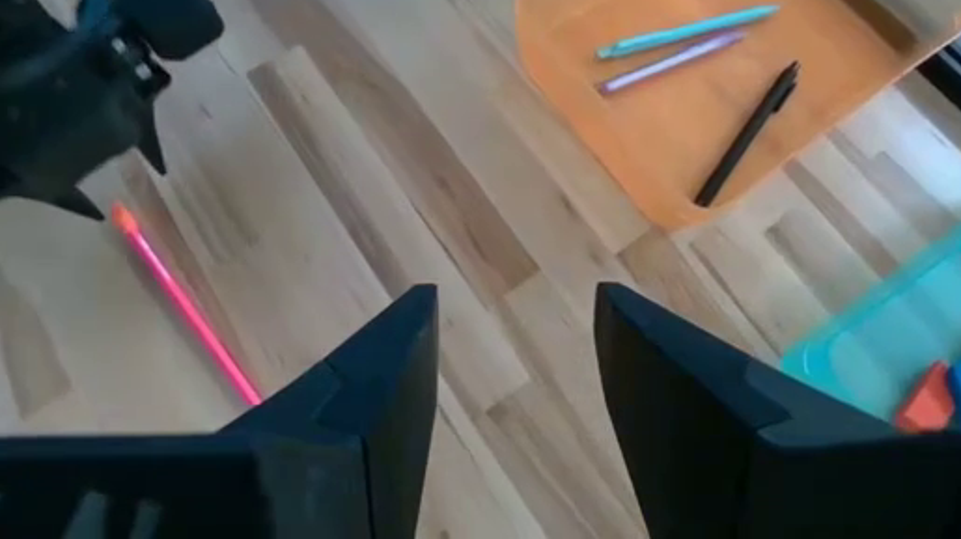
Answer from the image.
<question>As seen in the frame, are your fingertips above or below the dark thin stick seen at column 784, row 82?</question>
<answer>below</answer>
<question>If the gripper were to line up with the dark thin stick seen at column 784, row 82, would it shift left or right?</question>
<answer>right</answer>
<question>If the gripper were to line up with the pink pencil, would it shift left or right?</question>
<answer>left</answer>
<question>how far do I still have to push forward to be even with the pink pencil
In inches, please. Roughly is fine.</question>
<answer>10in</answer>
